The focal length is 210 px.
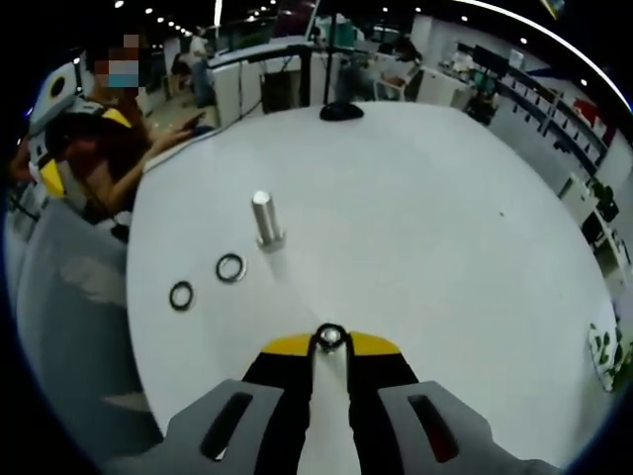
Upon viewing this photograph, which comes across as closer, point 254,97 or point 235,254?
point 235,254

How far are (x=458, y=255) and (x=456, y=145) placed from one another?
36.8 cm

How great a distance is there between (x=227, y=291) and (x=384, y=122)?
0.491m

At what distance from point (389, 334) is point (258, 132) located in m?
0.424

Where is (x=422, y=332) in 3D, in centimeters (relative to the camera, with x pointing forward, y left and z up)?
(17.9, -9.9, -9.0)

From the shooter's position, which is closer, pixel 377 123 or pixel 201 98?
pixel 377 123

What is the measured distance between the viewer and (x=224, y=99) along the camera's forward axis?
1493mm

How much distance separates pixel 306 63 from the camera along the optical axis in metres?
0.528

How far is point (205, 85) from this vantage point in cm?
217.5

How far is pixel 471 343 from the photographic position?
168mm

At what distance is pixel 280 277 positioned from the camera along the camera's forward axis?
0.207m

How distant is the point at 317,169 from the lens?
1.012 ft

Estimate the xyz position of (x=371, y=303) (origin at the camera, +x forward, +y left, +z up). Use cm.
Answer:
(19.6, -4.7, -6.0)

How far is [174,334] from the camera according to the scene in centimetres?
16.1

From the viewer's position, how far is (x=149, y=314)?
0.552 ft

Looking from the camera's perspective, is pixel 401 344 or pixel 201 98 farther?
pixel 201 98

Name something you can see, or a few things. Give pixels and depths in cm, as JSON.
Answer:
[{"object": "small washer", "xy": [329, 338], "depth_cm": 12.7}]

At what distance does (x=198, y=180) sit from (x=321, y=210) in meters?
0.214
